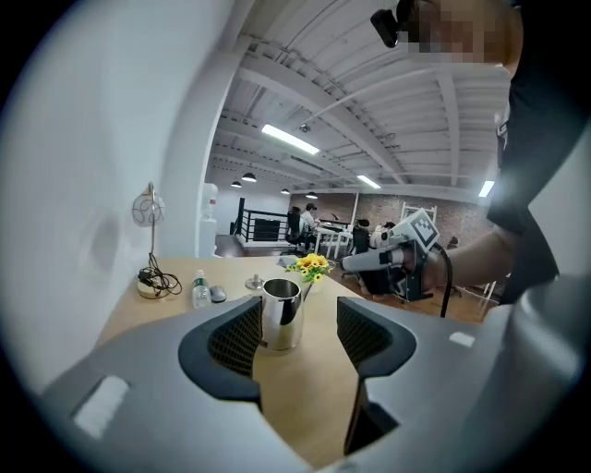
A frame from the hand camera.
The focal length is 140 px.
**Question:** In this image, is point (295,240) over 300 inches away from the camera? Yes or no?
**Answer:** No

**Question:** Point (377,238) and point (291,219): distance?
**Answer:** 1797 millimetres

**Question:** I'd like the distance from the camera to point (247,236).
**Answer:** 3370 millimetres

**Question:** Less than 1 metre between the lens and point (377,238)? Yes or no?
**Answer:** No

